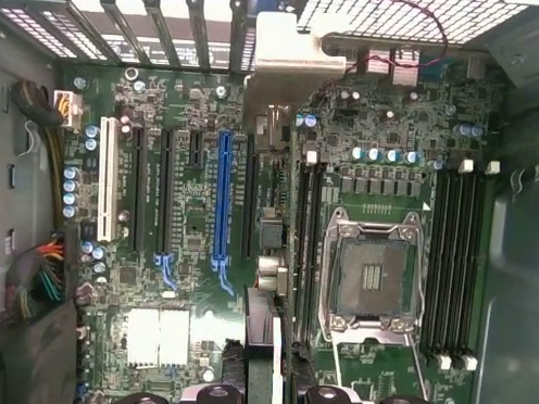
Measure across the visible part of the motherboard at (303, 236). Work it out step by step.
Actual size ≈ 26.8 cm
Edge pixels: (80, 236), (443, 237)
Size in the image = √((443 - 80)² + (237 - 236)²) = 363 px
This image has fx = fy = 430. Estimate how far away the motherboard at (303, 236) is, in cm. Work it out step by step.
Depth = focal length · actual size / size in the image = 430 · 26.8 / 363 = 31.7 cm
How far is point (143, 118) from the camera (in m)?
0.306
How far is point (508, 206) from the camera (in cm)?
31.3
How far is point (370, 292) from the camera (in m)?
0.324
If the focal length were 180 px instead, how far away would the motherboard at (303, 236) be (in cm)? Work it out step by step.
Depth = focal length · actual size / size in the image = 180 · 26.8 / 363 = 13.3 cm
